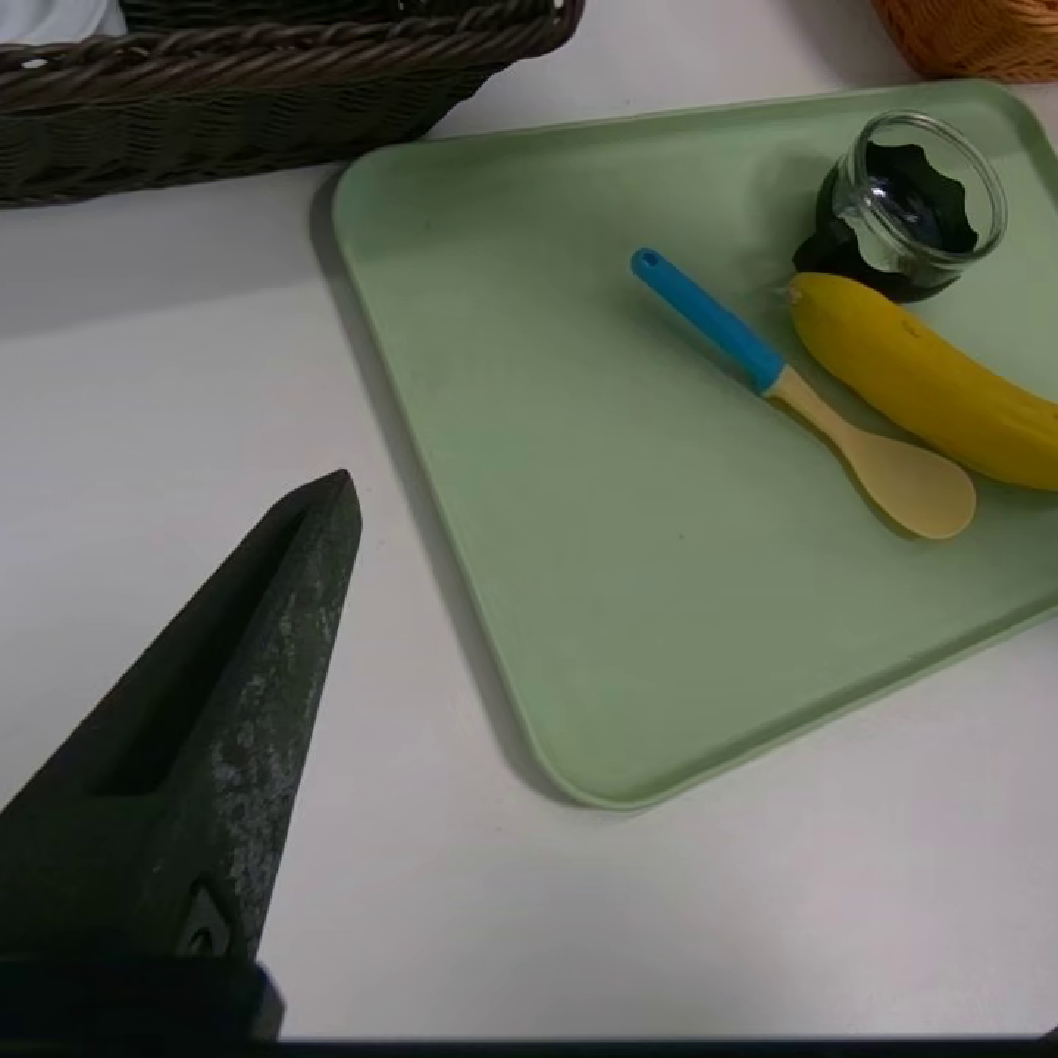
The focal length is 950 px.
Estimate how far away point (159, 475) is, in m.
0.315
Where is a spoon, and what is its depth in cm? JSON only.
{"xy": [919, 487], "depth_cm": 40.5}
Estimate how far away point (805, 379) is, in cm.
41.2
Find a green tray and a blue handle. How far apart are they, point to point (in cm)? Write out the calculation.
Green tray: at (710, 604), depth ≈ 36.4 cm
Blue handle: at (657, 274), depth ≈ 37.9 cm
Offset across the image ≈ 13.2 cm
Depth offset = 37.9 − 36.4 = 1.5 cm
Total distance = √(offset across the image² + depth offset²) = √(13.2² + 1.5²) = 13.3 cm
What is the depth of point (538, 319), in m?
0.378
